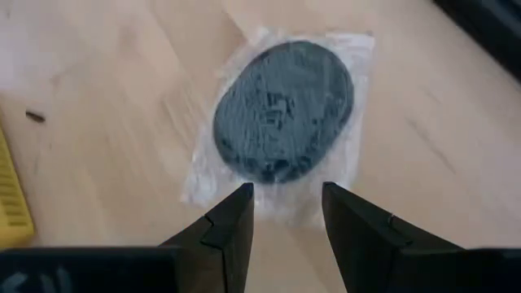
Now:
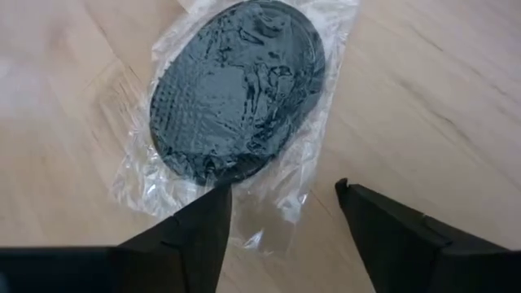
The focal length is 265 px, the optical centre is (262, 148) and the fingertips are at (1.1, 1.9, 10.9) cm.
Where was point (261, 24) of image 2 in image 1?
[304, 61]
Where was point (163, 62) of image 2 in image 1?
[225, 78]
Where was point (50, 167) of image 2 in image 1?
[116, 149]
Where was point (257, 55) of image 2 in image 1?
[304, 83]
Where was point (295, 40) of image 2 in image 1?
[331, 74]
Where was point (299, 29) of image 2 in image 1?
[334, 67]
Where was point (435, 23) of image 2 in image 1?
[431, 78]
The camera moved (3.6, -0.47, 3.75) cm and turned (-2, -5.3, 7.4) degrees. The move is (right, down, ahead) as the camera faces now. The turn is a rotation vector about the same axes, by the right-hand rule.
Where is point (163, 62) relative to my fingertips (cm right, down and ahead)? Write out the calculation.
In image 1: (225, 78)
Lens distortion: small
Corrected for the turn = (225, 78) rotated by (2, 5.3, -7.4) degrees = (240, 73)
Disparity in x = 240 − 163 = 77 px
Pixels from centre = 240 − 262 = -22 px
Depth = (focal length × move right − pixels from centre × move ahead) / disparity = (265 × 3.6 − (-22) × 3.75) / 77 = (954 − (-82.5)) / 77 = 1036.5 / 77 = 13.5 cm
Right of the camera = (x − centre x) × depth / focal length = (163 − 262) × 13.5 / 265 = -5.0 cm
Down from the camera = (y − centre y) × depth / focal length = (62 − 148) × 13.5 / 265 = -4.4 cm
Offset = (right, down, depth) − fingertips = (-5.0, -4.4, 13.5) − (1.1, 1.9, 10.9) = (-6.1, -6.3, 2.6) cm
If I closed now, would that point be between the fingertips? no
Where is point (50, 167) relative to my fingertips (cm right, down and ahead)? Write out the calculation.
In image 1: (116, 149)
Lens distortion: small
Corrected for the turn = (116, 149) rotated by (2, 5.3, -7.4) degrees = (147, 156)
Disparity in x = 147 − 50 = 97 px
Pixels from centre = 147 − 262 = -115 px
Depth = (focal length × move right − pixels from centre × move ahead) / disparity = (265 × 3.6 − (-115) × 3.75) / 97 = (954 − (-431.25)) / 97 = 1385.25 / 97 = 14.3 cm
Right of the camera = (x − centre x) × depth / focal length = (50 − 262) × 14.3 / 265 = -11.4 cm
Down from the camera = (y − centre y) × depth / focal length = (167 − 148) × 14.3 / 265 = 1.0 cm
Offset = (right, down, depth) − fingertips = (-11.4, 1.0, 14.3) − (1.1, 1.9, 10.9) = (-12.5, -0.9, 3.4) cm
If I closed now, would that point be between the fingertips? no
